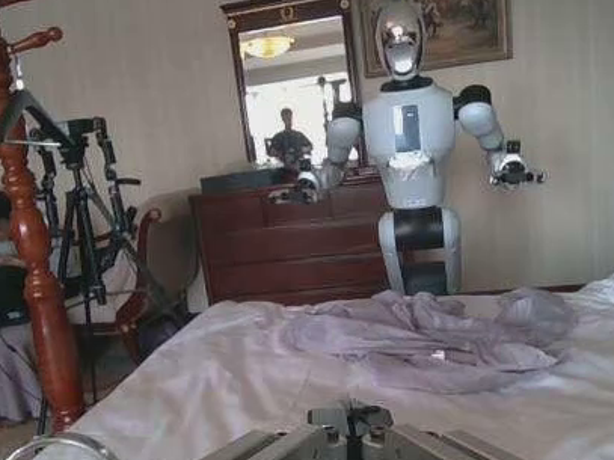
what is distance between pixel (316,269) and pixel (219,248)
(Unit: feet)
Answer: Estimated: 1.8 feet.
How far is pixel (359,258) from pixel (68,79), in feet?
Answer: It's about 7.1 feet.
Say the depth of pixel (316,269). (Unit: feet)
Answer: 10.4 feet from the camera.
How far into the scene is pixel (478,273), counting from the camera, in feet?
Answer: About 11.4 feet from the camera.
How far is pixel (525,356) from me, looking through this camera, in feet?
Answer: Pixel (525,356) sits about 3.3 feet away.
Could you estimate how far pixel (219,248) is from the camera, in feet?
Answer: Looks like 10.6 feet.
